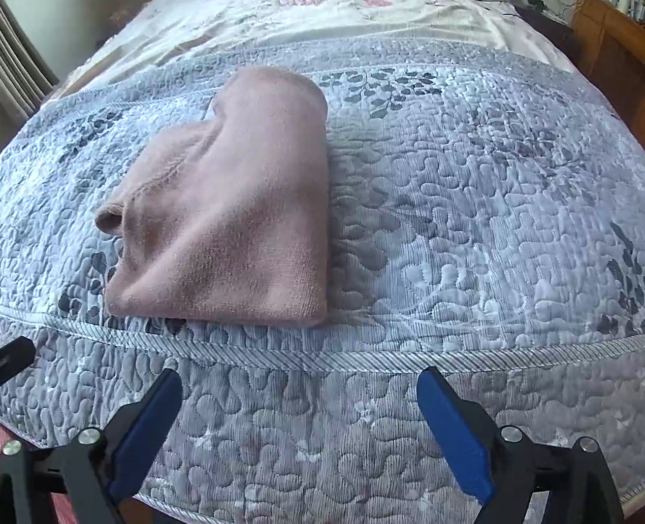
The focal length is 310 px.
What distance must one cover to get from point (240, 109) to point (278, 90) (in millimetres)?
45

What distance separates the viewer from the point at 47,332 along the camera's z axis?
261mm

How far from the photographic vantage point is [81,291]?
0.954 ft

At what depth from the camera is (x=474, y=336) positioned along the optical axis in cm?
23.1

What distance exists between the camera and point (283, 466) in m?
0.205

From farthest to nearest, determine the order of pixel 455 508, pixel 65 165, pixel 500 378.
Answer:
pixel 65 165, pixel 500 378, pixel 455 508

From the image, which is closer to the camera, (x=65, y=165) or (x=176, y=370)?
(x=176, y=370)

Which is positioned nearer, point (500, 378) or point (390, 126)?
point (500, 378)

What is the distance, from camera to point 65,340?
0.262 m

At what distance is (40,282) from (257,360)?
35.1cm

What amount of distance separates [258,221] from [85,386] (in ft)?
0.832

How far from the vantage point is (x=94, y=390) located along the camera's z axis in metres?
0.237

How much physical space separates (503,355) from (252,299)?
0.211 m

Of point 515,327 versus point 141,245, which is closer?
point 515,327

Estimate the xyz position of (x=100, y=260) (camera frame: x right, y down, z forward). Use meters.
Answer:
(-0.269, -0.006, 0.309)

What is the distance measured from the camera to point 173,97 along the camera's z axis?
52.7 centimetres

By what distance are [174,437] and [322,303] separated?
174 millimetres

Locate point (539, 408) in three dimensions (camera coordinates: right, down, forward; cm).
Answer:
(18.4, 11.6, 19.2)

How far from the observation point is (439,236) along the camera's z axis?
28.1cm

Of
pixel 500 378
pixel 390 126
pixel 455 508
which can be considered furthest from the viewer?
pixel 390 126

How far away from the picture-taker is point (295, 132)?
10.39 inches

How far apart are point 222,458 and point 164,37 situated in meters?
1.133

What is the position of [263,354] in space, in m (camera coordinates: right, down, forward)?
(-0.050, 0.079, 0.254)
